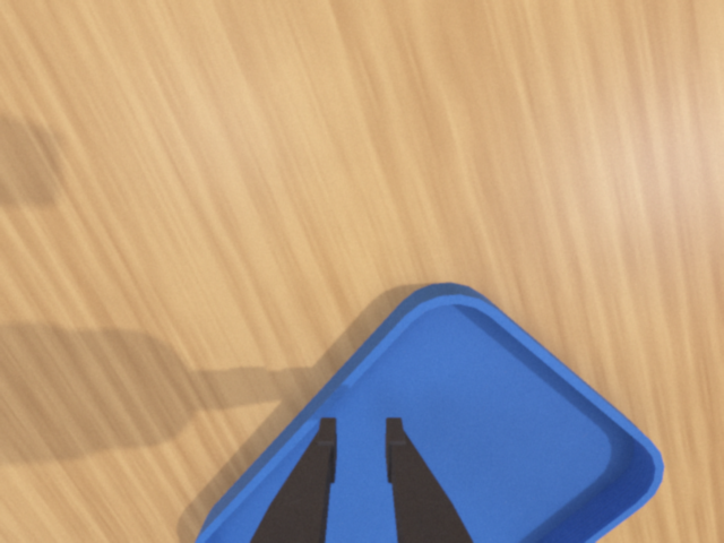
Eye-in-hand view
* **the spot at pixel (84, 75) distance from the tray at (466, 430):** 24.0 centimeters
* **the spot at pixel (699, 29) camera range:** 14.9 centimeters
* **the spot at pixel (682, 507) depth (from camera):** 21.2 centimeters
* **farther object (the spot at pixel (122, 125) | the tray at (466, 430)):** the tray at (466, 430)
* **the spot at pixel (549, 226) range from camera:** 17.1 centimeters
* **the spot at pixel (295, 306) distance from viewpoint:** 18.4 centimeters
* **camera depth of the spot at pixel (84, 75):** 15.8 centimeters
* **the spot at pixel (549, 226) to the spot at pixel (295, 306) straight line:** 12.3 centimeters
